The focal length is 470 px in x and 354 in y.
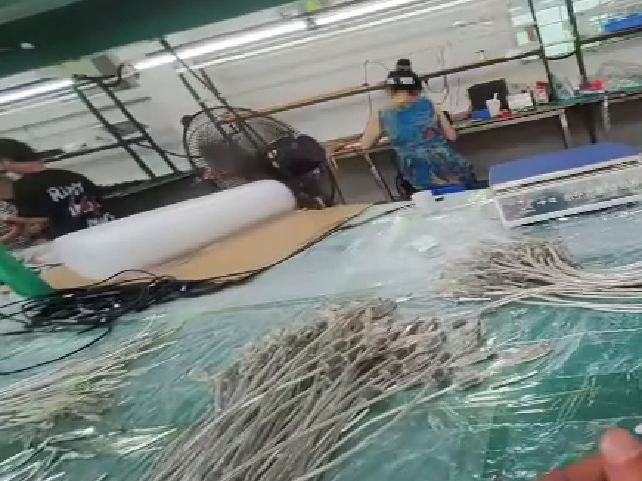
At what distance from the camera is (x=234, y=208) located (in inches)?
56.69

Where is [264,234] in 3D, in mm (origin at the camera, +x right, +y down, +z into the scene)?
(-126, -13, 1354)

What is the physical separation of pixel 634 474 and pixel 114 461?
550 millimetres

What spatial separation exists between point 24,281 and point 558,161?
120.6cm

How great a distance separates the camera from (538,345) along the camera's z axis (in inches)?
16.89

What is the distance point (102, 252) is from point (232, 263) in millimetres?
346

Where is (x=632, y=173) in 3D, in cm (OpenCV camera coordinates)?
(51.7, -17.3, 72.4)

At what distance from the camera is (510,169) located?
89.8 cm

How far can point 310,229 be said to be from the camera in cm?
128.8

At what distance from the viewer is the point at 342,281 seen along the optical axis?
2.794ft

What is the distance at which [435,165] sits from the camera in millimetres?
2652

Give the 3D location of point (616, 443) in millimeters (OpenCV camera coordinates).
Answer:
(103, 100, 139)

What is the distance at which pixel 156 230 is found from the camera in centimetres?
140.3

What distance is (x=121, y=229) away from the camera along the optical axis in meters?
1.41

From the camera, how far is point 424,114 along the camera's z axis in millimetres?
2545
